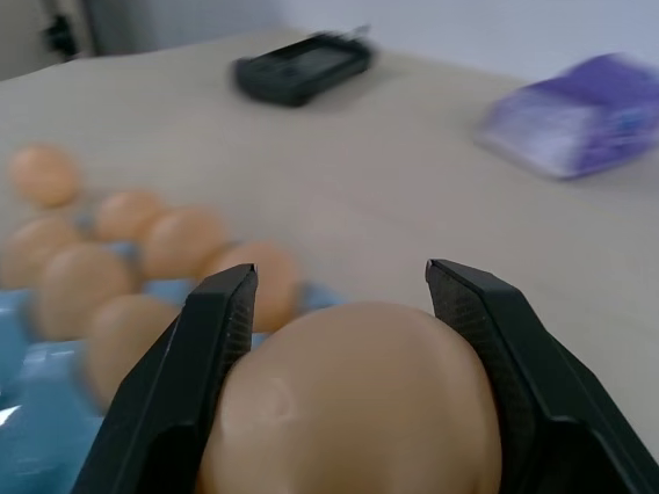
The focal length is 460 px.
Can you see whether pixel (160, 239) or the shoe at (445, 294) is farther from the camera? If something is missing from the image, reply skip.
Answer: skip
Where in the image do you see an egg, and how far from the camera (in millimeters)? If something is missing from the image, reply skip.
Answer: (347, 422), 60 millimetres
